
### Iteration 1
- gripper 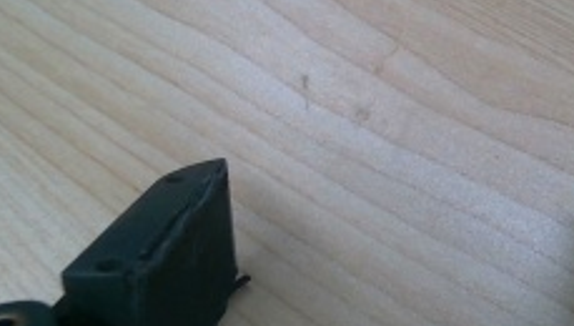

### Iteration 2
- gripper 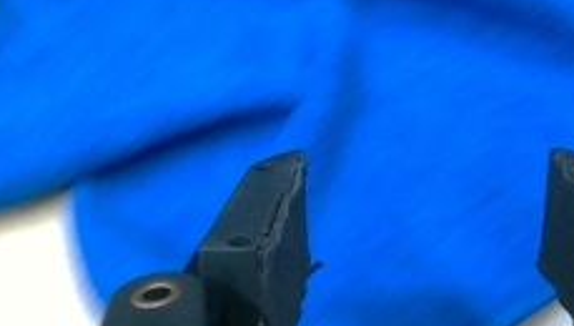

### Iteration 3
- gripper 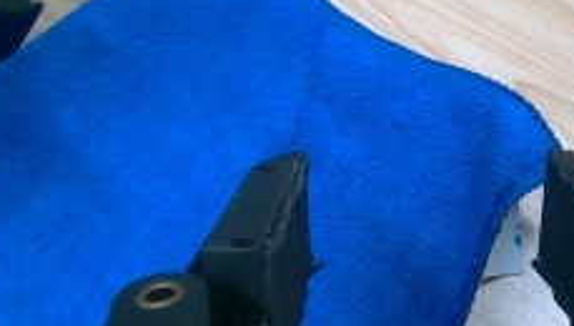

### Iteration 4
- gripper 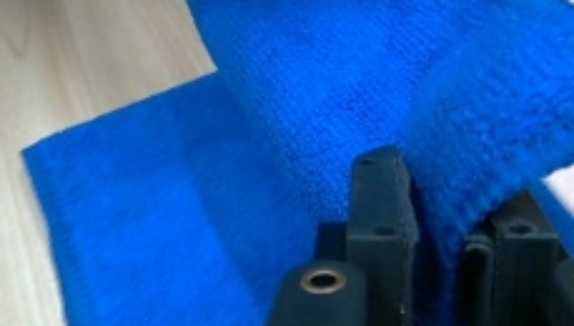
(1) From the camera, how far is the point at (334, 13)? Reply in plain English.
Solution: Close to 5.1 inches.
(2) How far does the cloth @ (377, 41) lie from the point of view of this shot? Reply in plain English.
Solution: Estimated at 4.6 inches.
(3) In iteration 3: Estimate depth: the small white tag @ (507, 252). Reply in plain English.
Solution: The small white tag @ (507, 252) sits about 5.4 inches away.
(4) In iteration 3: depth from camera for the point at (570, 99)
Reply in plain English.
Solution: Approximately 6.4 inches.
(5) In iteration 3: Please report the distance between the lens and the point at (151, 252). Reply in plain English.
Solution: 5.8 inches.
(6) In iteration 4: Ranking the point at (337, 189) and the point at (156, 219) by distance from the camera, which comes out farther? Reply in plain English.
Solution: The farther one is the point at (156, 219).
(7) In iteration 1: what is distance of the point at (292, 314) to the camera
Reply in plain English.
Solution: Close to 4.0 inches.
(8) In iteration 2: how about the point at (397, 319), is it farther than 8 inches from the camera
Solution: nope
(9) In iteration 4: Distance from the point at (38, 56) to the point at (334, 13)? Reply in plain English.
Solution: Estimated: 6.5 inches.
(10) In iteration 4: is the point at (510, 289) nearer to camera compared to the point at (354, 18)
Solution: yep
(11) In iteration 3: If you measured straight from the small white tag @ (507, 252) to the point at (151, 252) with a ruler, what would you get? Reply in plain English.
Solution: I'd say 3.6 inches.
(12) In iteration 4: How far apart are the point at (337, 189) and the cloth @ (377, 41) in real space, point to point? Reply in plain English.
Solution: I get 1.3 inches.
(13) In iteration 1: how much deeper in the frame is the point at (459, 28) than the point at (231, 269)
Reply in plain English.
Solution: Roughly 0.9 inches farther from the camera.
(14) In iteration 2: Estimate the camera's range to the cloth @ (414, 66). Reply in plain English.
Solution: I'd say 7.8 inches.
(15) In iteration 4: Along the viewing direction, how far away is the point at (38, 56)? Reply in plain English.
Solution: I'd estimate 9.8 inches.
